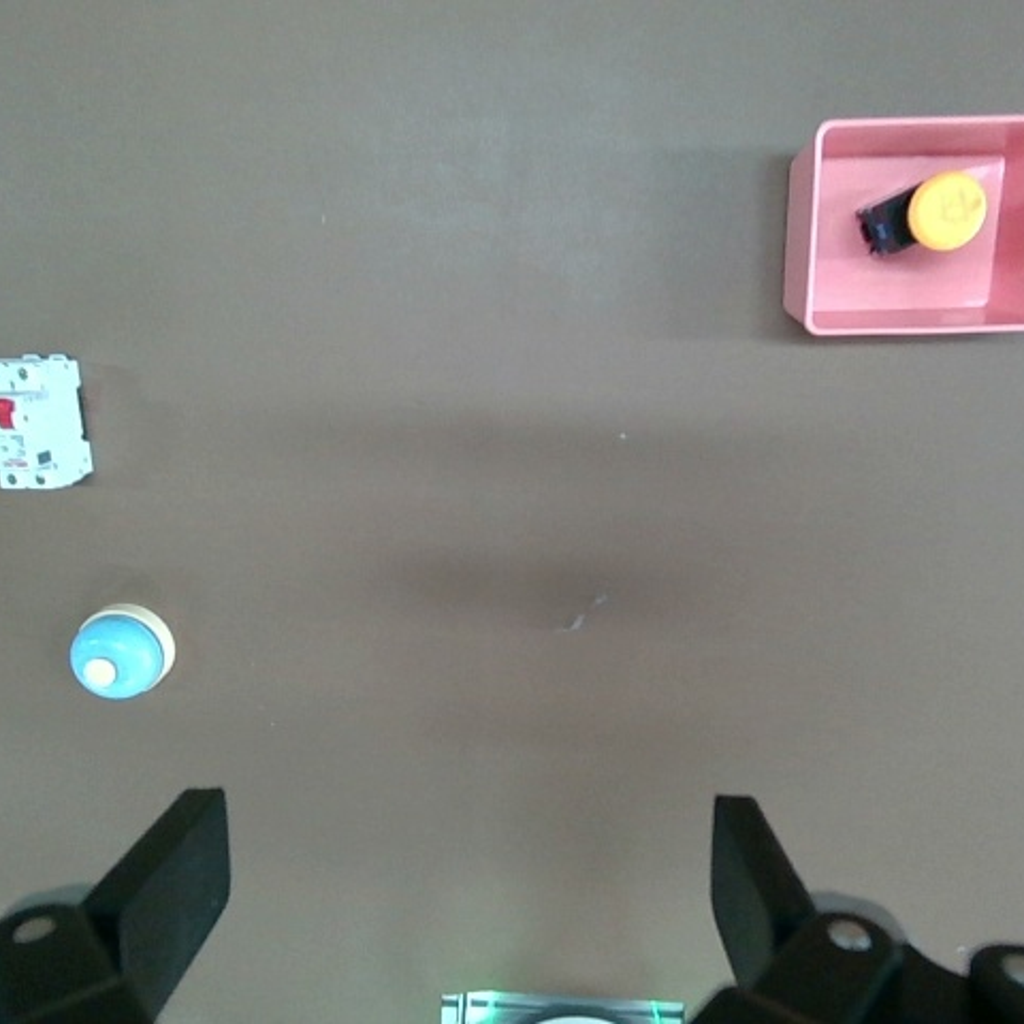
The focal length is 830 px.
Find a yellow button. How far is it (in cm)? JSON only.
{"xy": [946, 212], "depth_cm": 42.5}
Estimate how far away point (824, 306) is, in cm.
51.4
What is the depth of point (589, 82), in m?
0.482
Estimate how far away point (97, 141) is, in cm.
49.0
